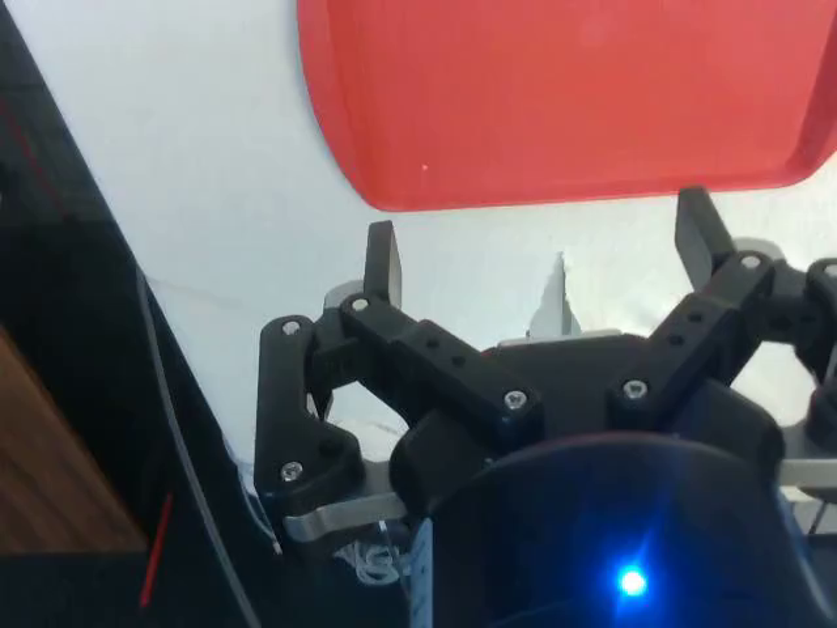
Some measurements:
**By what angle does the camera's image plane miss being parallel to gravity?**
Around 42 deg

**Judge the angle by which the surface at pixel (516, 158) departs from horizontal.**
Around 3 deg

